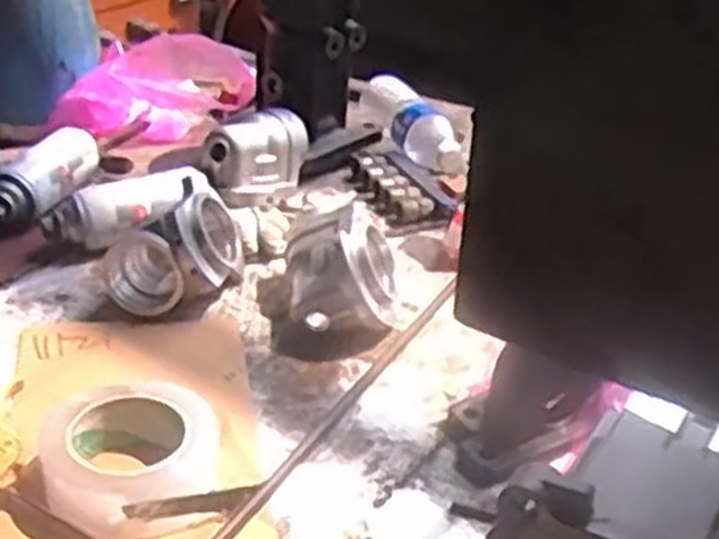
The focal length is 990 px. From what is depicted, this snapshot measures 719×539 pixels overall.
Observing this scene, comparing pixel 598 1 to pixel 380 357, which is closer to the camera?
pixel 598 1

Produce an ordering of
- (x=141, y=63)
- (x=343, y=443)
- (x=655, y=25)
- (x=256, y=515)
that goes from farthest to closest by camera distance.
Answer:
(x=141, y=63)
(x=343, y=443)
(x=256, y=515)
(x=655, y=25)

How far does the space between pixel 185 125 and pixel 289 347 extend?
1.595 ft

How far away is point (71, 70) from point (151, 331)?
1.497 feet

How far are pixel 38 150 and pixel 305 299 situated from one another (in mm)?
365

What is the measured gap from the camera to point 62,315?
0.875 meters

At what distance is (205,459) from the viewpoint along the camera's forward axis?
0.670m

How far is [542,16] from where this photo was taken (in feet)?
0.756

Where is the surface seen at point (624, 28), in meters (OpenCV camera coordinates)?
(0.058, -0.053, 0.224)

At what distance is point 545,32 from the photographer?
0.233 m

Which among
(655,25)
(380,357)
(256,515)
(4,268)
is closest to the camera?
(655,25)

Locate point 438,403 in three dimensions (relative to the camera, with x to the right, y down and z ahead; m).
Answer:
(0.063, 0.108, 0.792)

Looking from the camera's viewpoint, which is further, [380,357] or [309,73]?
[309,73]

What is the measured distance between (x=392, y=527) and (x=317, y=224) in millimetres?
322

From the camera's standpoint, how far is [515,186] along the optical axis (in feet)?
0.847

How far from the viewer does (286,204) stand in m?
1.043

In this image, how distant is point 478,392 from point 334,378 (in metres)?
0.117

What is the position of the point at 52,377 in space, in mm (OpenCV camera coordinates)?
(-247, 87, 781)

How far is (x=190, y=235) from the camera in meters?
0.870

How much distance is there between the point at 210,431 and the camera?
2.256ft

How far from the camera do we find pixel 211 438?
68.6 cm

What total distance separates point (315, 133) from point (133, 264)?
0.325 metres

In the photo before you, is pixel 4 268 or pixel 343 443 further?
pixel 4 268
